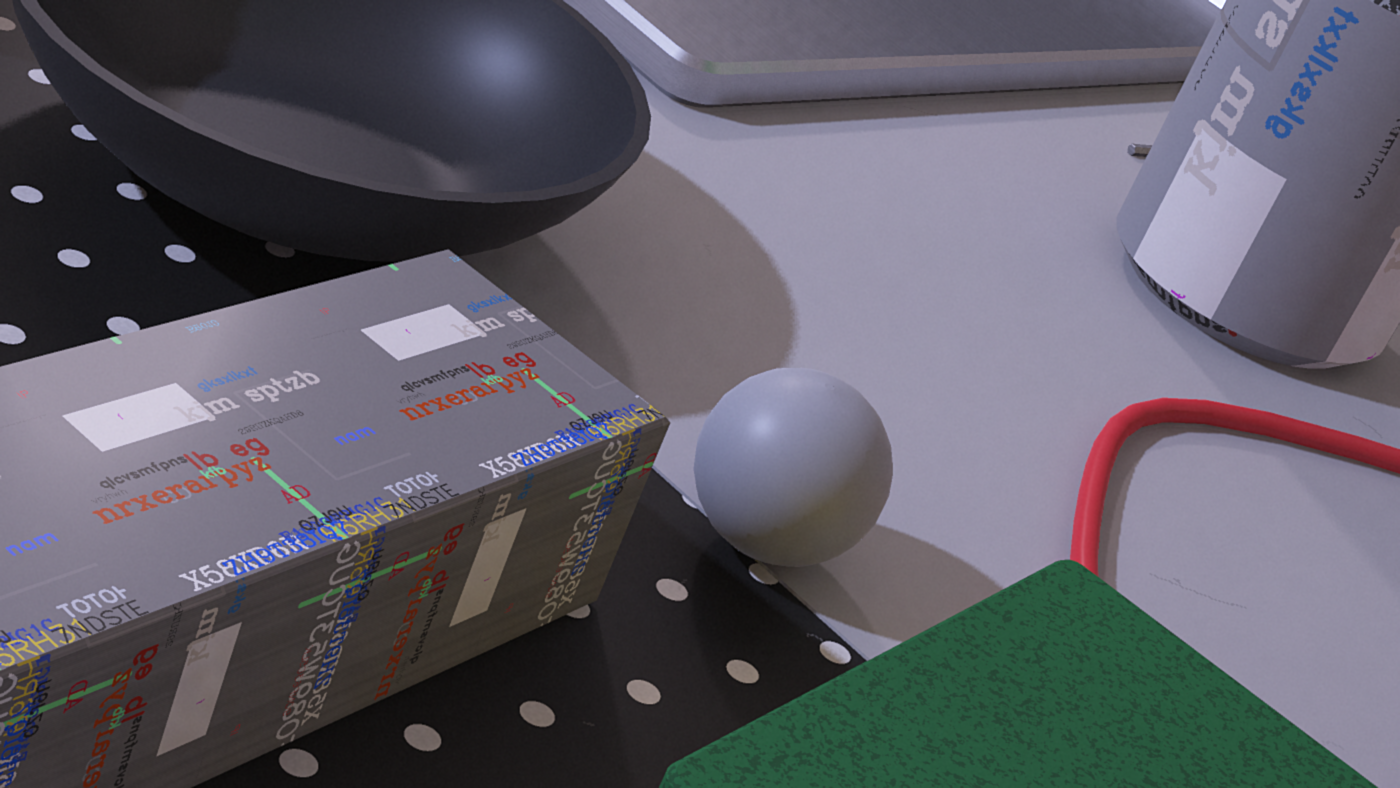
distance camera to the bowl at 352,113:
482 millimeters
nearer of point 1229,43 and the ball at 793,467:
The ball at 793,467
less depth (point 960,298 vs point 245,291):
Point 245,291
